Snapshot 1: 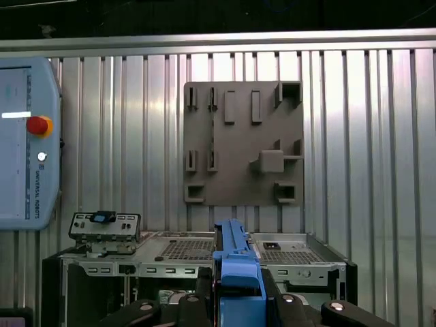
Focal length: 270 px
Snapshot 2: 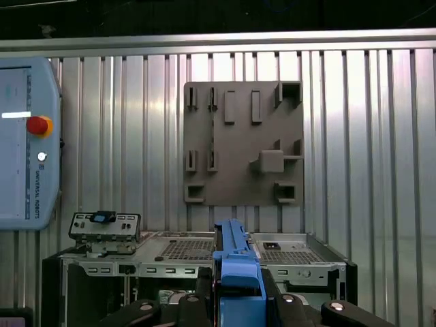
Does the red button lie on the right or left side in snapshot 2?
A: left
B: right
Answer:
A
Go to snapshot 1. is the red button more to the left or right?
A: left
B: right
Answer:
A
